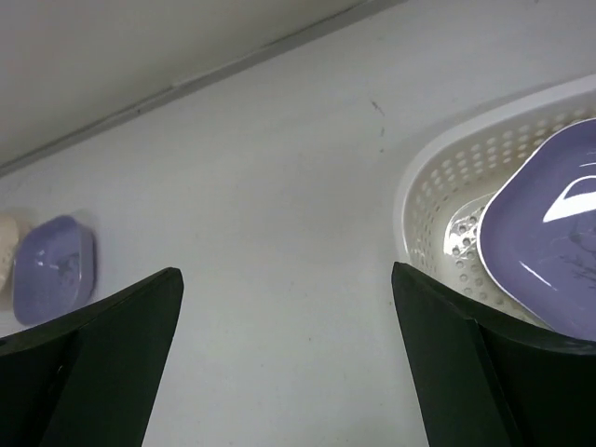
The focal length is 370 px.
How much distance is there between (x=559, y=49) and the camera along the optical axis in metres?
0.328

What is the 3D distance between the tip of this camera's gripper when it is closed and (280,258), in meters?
0.245

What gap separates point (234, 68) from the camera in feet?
1.608

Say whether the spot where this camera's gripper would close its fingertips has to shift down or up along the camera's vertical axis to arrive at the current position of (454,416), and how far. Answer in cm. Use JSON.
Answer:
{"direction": "down", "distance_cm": 2.9}

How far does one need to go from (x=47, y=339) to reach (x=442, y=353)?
9.5 centimetres

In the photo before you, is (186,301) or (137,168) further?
(137,168)

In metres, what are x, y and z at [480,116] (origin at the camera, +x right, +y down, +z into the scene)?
(0.127, -0.077, 0.256)

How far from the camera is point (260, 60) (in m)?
0.474

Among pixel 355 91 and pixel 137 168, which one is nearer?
pixel 355 91

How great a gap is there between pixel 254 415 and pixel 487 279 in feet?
0.836

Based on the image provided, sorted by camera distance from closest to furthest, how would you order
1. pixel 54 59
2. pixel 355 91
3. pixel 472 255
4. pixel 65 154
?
pixel 472 255 → pixel 355 91 → pixel 54 59 → pixel 65 154

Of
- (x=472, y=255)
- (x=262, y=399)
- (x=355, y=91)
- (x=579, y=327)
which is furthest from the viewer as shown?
(x=355, y=91)

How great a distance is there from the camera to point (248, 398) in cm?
37.2

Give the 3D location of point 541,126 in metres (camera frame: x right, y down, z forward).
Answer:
(0.171, -0.071, 0.258)

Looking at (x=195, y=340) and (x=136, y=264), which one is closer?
(x=195, y=340)

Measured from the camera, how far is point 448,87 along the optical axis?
0.362 m

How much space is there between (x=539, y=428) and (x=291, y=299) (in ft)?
1.058

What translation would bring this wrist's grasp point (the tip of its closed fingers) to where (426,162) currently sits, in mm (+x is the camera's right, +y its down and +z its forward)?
(97, -65, 116)

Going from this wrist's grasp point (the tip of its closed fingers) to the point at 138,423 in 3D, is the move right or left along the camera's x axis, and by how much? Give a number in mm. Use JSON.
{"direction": "left", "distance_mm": 43}

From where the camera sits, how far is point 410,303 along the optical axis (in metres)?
0.127

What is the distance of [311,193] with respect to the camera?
0.397 m

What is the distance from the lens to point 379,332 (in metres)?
0.335

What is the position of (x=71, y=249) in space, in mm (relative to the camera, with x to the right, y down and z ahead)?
(-336, 34, 536)

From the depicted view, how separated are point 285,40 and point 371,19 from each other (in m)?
0.110

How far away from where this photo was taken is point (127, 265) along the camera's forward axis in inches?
19.07

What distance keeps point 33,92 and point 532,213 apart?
642 millimetres

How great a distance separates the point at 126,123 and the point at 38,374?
22.28 inches
